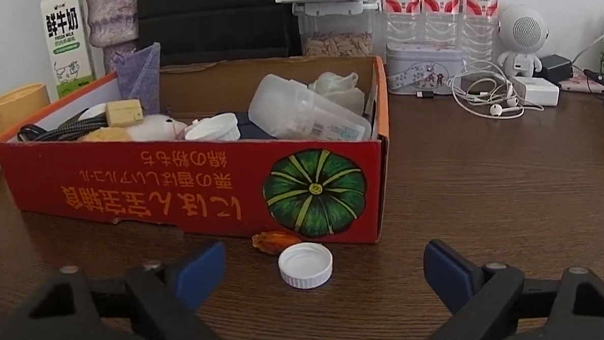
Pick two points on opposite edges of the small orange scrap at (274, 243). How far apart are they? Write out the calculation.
Real size: about 3.0 cm
Opposite edges: (251, 243), (300, 243)
Size in the image = 300 - 251 = 49 px
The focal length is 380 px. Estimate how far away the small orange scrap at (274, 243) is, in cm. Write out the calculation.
Depth = focal length * real size / size in the image = 380 * 3.0 / 49 = 23.3 cm
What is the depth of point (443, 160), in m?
0.331
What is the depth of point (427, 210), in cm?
26.1
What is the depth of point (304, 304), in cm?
18.8
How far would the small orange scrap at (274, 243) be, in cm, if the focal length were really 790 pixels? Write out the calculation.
Depth = focal length * real size / size in the image = 790 * 3.0 / 49 = 48.4 cm
